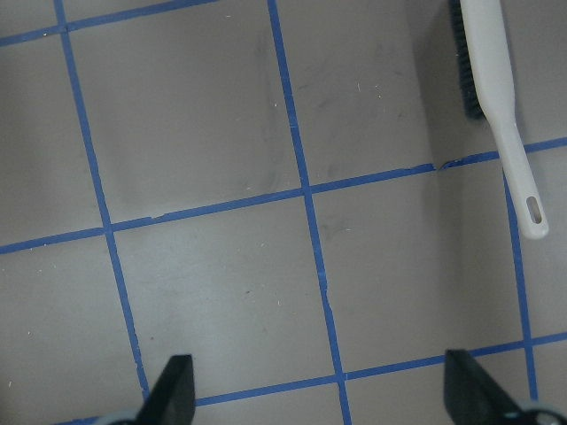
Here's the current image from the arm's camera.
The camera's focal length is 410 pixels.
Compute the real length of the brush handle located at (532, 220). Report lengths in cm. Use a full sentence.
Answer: The object referred to as the brush handle located at (532, 220) is roughly 12.4 cm long.
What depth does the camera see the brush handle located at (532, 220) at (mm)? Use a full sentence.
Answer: From the lens, the brush handle located at (532, 220) is about 406 mm away.
